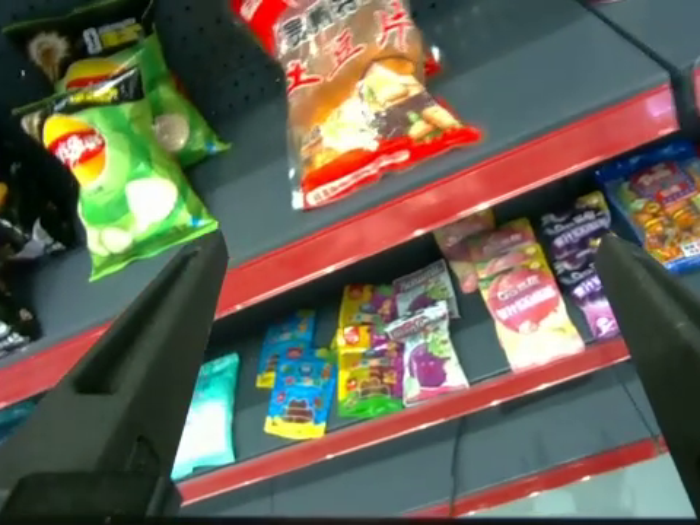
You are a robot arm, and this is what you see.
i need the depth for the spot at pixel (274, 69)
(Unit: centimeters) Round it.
Estimated at 64 cm.

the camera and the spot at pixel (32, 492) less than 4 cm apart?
No.

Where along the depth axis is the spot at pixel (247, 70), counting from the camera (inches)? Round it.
25 in.

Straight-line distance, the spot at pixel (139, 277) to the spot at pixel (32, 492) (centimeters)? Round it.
roughly 50 cm

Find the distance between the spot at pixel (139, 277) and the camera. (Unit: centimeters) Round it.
53 cm or so.

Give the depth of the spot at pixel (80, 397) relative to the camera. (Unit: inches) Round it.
Around 3 in.

